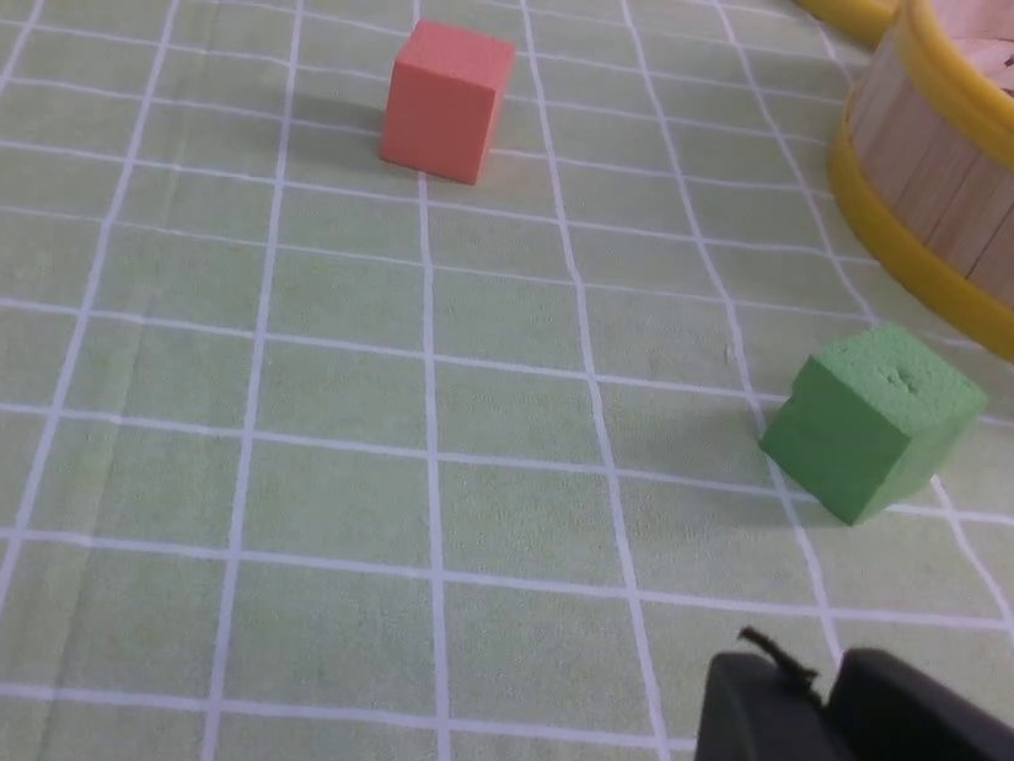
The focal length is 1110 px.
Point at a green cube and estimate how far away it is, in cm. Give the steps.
Location: (874, 419)
Opposite edges: (812, 493), (927, 347)
Span in the image = √((927 - 812)² + (493 - 347)²) = 186 px
Real span ≈ 4.9 cm
Depth = focal length · real span / span in the image = 1110 · 4.9 / 186 = 29.2 cm
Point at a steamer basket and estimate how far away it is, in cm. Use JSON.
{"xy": [999, 216], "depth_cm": 36.3}
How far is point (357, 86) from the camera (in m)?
0.44
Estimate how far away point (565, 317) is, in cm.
35.5
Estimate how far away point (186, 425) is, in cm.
29.5
